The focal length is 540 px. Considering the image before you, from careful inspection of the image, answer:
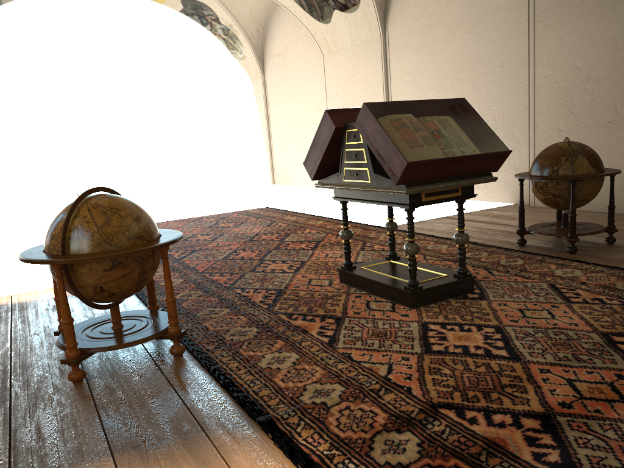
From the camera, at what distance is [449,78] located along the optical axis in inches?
491

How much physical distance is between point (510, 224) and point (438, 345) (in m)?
5.58

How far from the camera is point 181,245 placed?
9515mm

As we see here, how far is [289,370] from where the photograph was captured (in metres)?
3.99

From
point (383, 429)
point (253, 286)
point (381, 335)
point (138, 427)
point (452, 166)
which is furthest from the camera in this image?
point (253, 286)

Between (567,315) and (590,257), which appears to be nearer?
(567,315)

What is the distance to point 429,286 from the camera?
5.21 metres

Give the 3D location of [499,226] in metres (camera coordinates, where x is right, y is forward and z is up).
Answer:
(3.14, 9.05, 0.31)

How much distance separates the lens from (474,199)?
12402 millimetres

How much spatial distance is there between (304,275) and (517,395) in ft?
12.1

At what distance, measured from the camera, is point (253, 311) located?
5439 mm

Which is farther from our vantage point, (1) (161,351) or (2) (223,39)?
(2) (223,39)

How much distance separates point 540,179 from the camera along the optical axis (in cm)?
680

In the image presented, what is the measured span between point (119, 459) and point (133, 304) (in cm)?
328

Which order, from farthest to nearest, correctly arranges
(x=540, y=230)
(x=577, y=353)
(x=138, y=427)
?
(x=540, y=230) > (x=577, y=353) > (x=138, y=427)

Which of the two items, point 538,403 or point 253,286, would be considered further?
point 253,286

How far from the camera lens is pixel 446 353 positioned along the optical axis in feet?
13.3

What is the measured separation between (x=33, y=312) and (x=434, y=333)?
4.54 m

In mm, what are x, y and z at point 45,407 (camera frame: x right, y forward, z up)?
(-1869, 3788, -1140)

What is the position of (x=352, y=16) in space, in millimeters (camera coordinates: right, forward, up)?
(1107, 14763, 6231)

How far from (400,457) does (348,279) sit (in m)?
3.35

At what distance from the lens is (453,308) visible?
5069 mm

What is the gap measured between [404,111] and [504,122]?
23.5 ft
